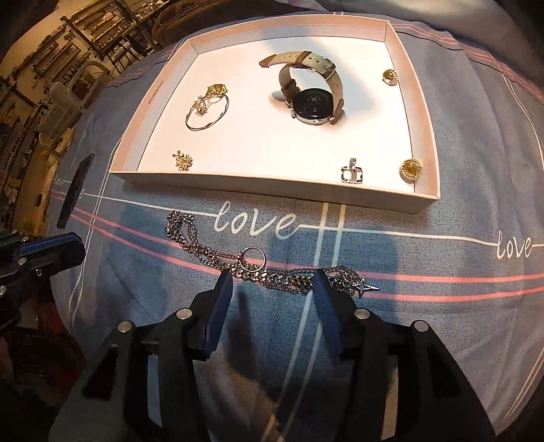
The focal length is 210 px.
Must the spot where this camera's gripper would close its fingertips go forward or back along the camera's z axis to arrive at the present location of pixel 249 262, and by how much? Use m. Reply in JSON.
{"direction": "forward", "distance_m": 0.022}

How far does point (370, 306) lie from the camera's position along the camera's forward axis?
12.2 centimetres

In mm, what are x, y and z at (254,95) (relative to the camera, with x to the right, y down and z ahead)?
(-17, -128, 186)

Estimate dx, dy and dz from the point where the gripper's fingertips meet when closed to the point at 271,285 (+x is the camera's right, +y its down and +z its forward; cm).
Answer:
(-0.1, 1.0, 1.5)

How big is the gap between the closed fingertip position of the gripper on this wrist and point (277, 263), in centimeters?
1.9

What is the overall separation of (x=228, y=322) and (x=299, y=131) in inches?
6.39

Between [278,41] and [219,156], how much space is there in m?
0.193

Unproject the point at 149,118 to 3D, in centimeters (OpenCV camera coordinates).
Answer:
(-15.4, -12.8, 20.9)

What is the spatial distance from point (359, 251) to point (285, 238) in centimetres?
5.4

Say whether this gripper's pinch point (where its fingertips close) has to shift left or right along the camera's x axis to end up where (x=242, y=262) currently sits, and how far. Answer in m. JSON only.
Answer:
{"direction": "left", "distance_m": 0.022}

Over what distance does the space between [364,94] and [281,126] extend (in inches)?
3.47

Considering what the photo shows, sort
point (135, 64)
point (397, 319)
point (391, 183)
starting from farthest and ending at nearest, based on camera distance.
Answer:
1. point (135, 64)
2. point (391, 183)
3. point (397, 319)

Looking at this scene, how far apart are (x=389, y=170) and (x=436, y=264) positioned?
0.079 metres

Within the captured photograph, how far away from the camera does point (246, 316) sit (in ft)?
0.459

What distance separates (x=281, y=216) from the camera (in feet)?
0.505

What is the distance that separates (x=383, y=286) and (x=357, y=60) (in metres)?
0.229

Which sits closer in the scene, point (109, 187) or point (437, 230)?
point (437, 230)

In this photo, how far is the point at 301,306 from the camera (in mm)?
135

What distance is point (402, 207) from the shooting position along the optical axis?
120mm

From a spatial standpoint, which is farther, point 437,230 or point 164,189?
point 164,189

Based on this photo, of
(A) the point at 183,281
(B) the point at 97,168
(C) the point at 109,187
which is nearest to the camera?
(A) the point at 183,281

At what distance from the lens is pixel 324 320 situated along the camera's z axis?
0.302 ft

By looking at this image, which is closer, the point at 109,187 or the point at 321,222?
the point at 321,222

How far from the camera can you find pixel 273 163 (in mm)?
161

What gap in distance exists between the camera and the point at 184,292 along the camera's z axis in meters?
0.154

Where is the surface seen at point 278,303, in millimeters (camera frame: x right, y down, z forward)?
(5, 59, 139)

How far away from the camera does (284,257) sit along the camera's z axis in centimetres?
14.7
